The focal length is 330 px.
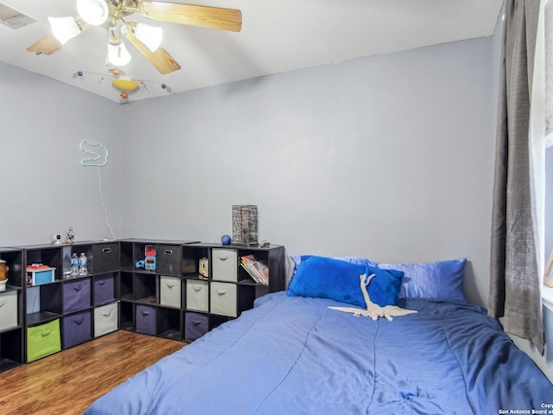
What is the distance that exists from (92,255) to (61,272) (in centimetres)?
29

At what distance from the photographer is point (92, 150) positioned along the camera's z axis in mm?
3468

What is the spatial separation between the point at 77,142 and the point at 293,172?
2238mm

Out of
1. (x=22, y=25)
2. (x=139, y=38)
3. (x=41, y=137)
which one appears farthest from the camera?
(x=41, y=137)

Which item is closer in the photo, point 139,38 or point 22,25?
point 139,38

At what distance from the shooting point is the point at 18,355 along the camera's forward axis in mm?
2543

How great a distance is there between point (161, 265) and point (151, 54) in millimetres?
1900

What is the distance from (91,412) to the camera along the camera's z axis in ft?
3.61

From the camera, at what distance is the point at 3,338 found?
263 cm

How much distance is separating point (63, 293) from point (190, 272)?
1.07 m

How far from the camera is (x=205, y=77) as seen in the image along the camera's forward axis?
3.11 m

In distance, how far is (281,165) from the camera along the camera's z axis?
3019 millimetres

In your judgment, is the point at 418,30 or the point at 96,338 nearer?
the point at 418,30

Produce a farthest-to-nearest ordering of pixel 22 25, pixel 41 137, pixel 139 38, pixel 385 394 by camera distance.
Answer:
1. pixel 41 137
2. pixel 22 25
3. pixel 139 38
4. pixel 385 394

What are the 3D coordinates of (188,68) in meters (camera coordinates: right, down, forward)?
(-0.79, -1.24, 2.92)

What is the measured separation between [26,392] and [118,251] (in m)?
1.40

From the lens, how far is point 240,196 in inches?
126

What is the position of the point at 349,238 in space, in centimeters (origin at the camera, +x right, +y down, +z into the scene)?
(61, 26, 276)

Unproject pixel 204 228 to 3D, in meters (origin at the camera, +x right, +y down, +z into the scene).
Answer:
(-0.74, 0.22, 3.36)

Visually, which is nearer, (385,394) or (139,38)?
(385,394)

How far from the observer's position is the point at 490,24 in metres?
2.25

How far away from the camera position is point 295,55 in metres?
2.70

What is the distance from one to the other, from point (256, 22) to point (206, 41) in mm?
453
